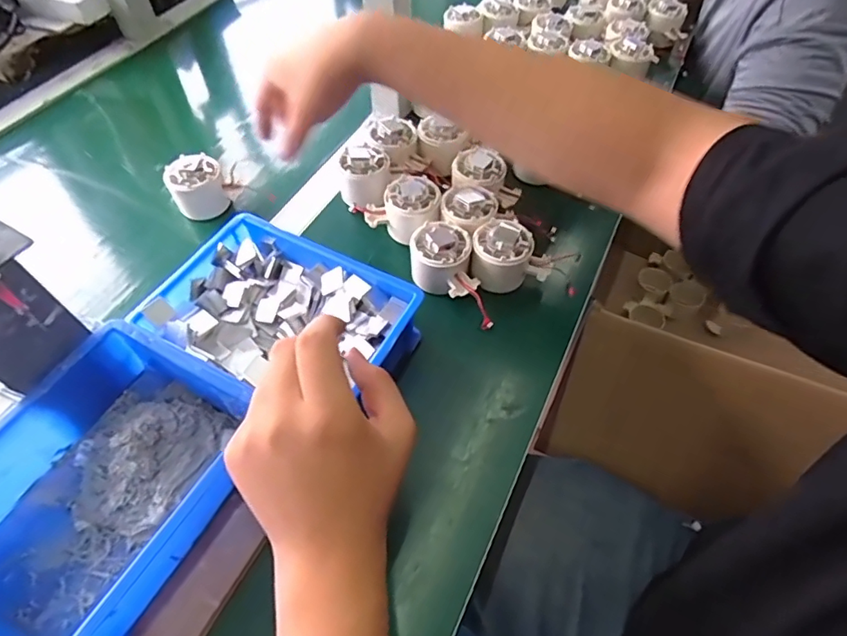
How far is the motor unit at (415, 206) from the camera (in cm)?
53.5
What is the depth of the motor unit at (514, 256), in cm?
50.1
